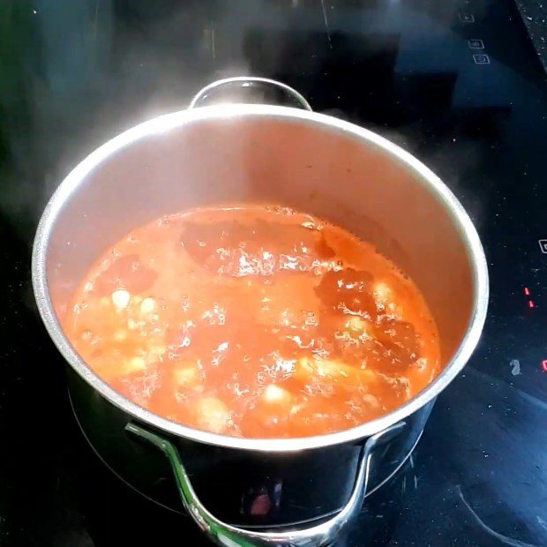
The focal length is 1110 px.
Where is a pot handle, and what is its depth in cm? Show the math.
Position in the image: (250, 84)
Opposite edges: (198, 91), (303, 96)
Span in the image = √((303 - 198)² + (96 - 91)²) = 105 px
Actual span ≈ 7.2 cm
Distance from the camera = focal length · actual span / span in the image = 1110 · 7.2 / 105 = 76.1 cm
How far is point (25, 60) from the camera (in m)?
0.854
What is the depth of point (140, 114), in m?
0.844
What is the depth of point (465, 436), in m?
0.700
